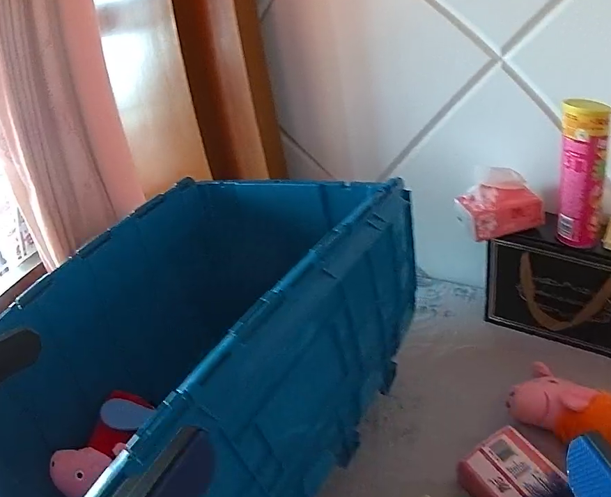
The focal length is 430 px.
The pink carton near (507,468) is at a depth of 394 millimeters.
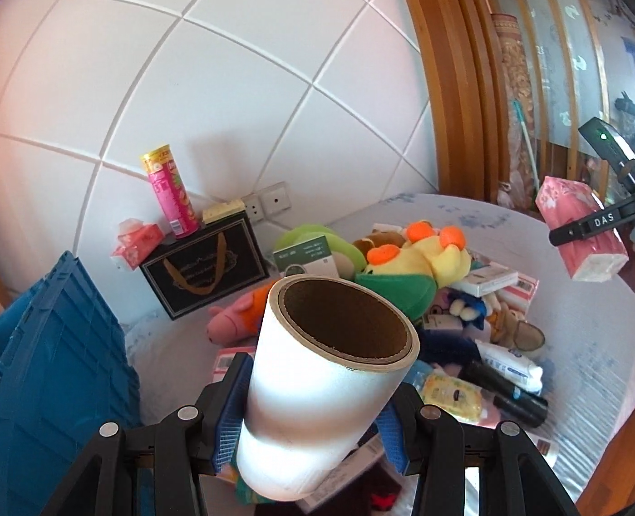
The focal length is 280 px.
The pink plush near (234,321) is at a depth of 471 millimeters.
